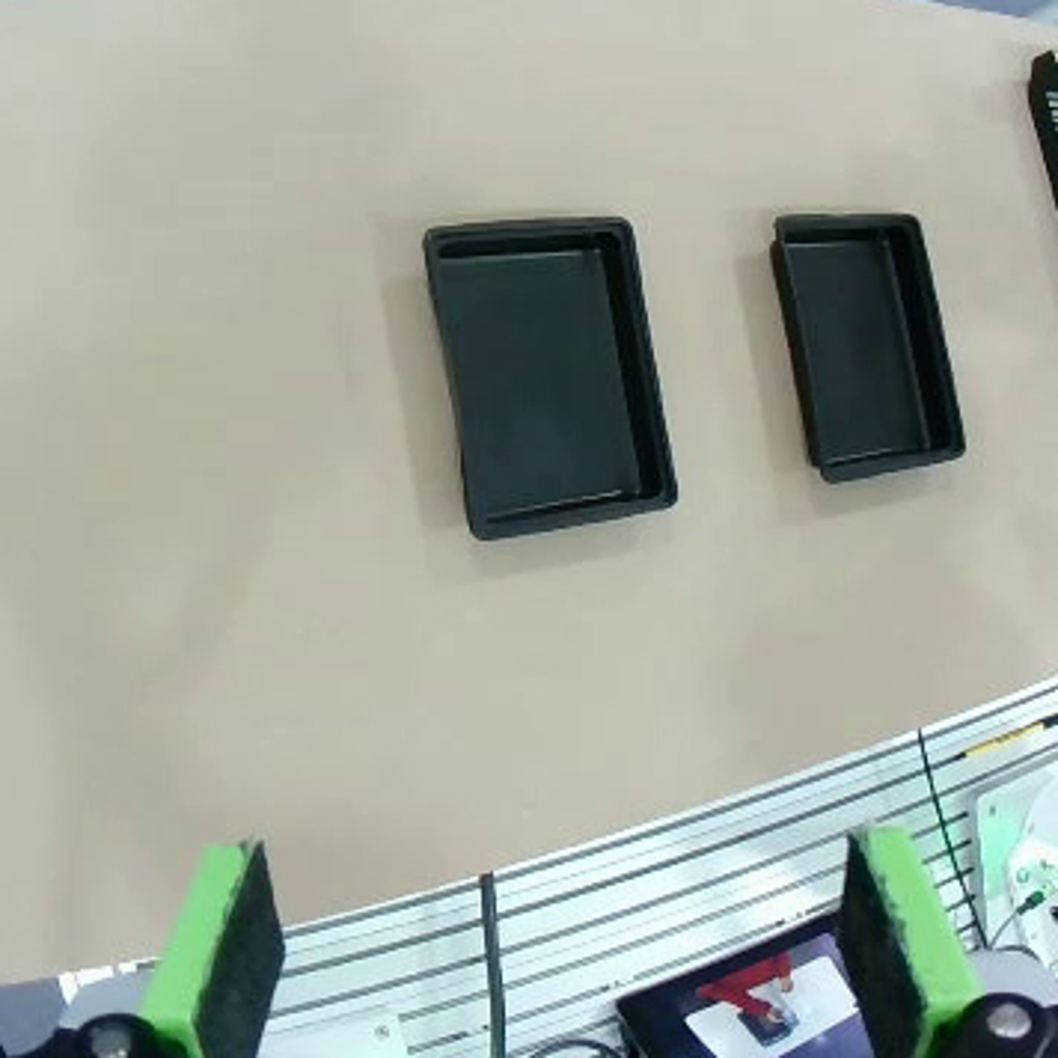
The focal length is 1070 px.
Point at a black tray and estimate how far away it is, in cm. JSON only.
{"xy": [536, 298], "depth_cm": 67.1}
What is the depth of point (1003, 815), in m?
0.973
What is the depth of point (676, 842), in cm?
84.2
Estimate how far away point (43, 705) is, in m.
0.547
